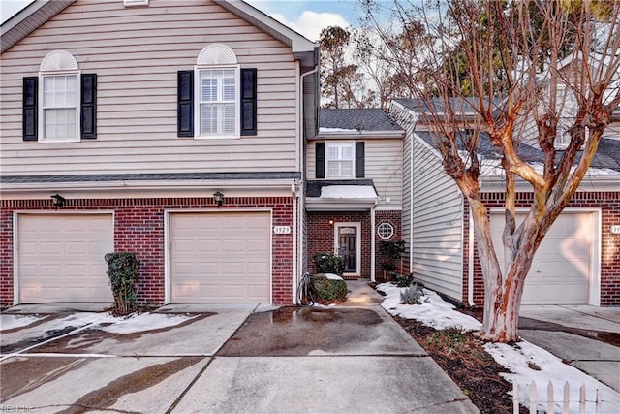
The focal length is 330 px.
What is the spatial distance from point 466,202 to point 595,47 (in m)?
3.54

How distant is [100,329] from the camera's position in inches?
217

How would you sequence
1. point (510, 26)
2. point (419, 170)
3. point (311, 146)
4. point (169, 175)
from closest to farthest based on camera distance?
point (510, 26)
point (169, 175)
point (419, 170)
point (311, 146)

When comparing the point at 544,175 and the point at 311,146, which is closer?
the point at 544,175

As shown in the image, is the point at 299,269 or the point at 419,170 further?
the point at 419,170

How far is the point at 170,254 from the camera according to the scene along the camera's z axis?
7.16 metres

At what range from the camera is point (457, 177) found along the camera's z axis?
15.8ft

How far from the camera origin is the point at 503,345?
4.42 meters

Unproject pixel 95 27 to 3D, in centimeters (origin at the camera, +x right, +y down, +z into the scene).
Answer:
(-478, -399, 727)

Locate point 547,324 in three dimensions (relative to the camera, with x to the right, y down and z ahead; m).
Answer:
(4.22, 2.08, 5.79)

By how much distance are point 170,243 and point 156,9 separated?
516cm

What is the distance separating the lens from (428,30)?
15.3ft

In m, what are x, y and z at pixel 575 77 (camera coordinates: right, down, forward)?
(3.08, -1.50, 3.78)

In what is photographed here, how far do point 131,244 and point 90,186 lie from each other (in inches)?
56.9

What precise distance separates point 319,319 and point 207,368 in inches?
97.8

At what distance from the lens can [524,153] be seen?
803 centimetres

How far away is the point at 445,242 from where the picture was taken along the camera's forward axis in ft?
26.4

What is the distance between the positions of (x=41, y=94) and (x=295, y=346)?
25.4ft

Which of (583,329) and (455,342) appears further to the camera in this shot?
(583,329)

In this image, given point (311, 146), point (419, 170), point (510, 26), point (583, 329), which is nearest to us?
point (510, 26)

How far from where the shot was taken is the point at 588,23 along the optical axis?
3.76 metres

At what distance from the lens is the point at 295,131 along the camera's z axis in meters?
7.04

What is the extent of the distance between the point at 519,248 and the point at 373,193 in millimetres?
6362
